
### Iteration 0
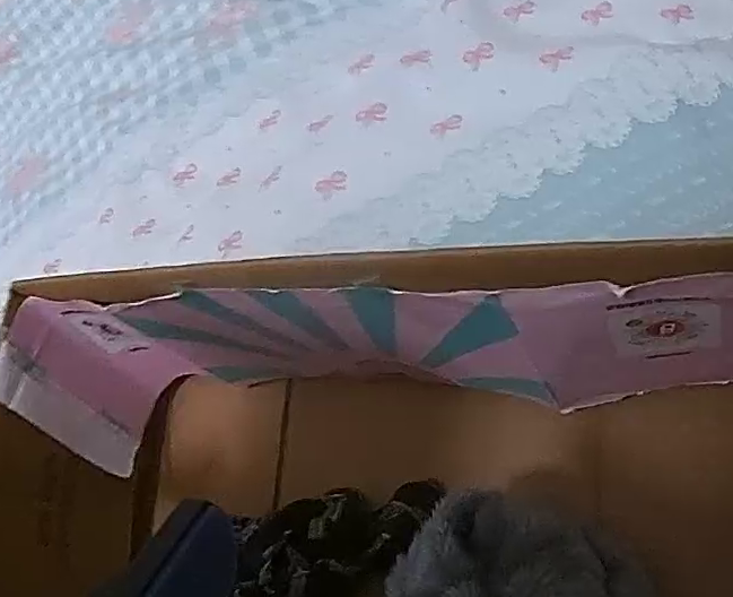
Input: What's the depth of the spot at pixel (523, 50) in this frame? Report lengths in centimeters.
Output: The spot at pixel (523, 50) sits about 29.9 cm away.
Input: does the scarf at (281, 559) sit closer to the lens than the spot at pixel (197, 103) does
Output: Yes.
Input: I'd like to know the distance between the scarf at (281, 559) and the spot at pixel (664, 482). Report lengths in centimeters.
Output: It's about 13.8 cm.
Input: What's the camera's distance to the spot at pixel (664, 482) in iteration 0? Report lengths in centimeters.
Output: Estimated at 20.5 cm.
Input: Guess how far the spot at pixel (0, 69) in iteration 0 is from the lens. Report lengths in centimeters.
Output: Approximately 54.1 cm.

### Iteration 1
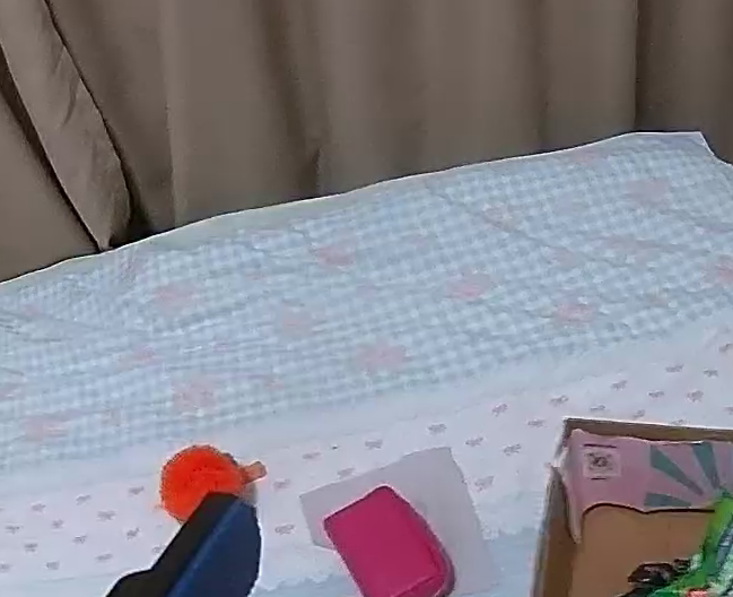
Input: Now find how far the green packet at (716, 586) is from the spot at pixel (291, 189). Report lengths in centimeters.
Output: Roughly 80.5 cm.
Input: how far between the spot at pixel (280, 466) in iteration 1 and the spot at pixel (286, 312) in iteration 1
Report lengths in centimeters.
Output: The distance is about 20.2 cm.
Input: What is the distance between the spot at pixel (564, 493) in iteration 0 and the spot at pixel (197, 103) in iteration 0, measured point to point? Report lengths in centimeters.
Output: Roughly 30.8 cm in a straight line.
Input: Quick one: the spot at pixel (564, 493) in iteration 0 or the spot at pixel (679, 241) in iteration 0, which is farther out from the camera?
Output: The spot at pixel (564, 493) in iteration 0 is further away.
